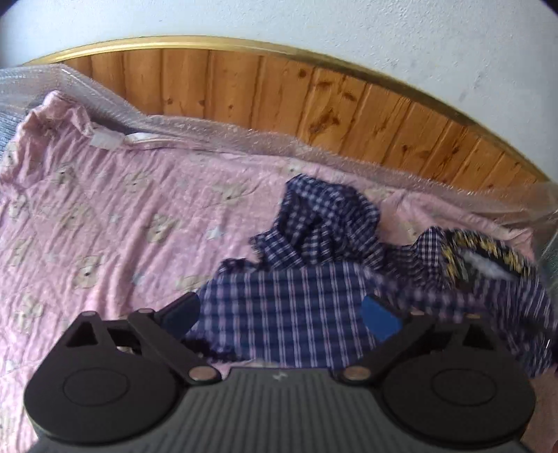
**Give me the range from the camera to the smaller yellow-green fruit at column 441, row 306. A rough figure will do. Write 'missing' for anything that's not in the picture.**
missing

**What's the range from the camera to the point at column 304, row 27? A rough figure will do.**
12 inches

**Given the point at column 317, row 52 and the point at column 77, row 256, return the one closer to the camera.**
The point at column 77, row 256

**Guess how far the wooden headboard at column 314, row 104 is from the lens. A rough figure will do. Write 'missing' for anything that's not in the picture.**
16 inches

